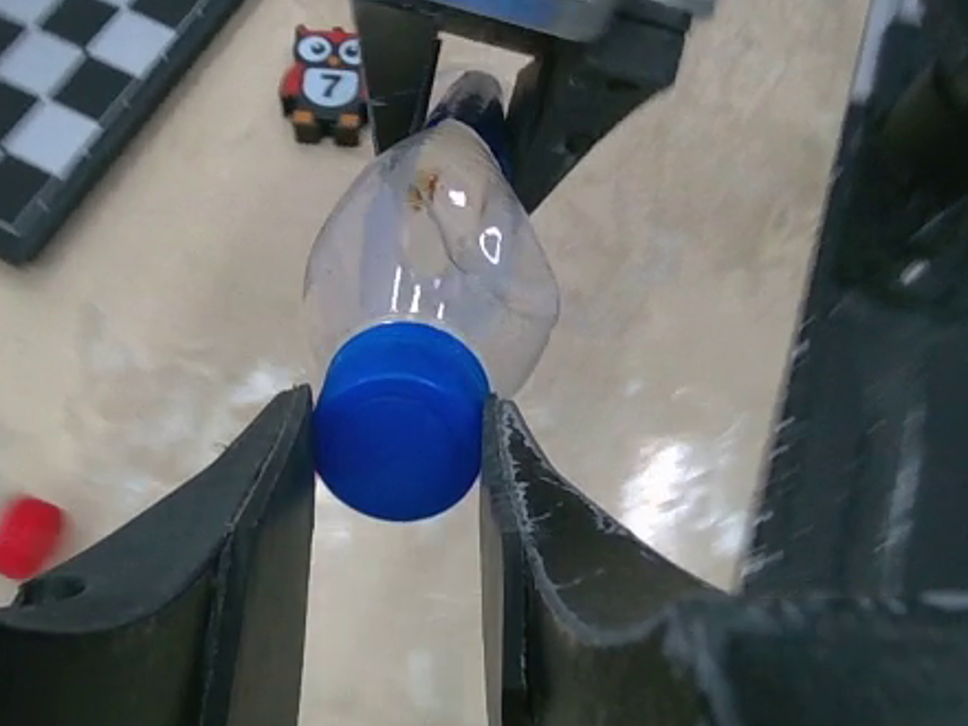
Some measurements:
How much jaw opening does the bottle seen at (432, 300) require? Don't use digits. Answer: fifty-seven millimetres
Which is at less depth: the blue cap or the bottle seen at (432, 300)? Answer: the blue cap
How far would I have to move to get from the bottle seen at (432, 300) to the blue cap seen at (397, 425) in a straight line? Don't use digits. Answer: thirty-five millimetres
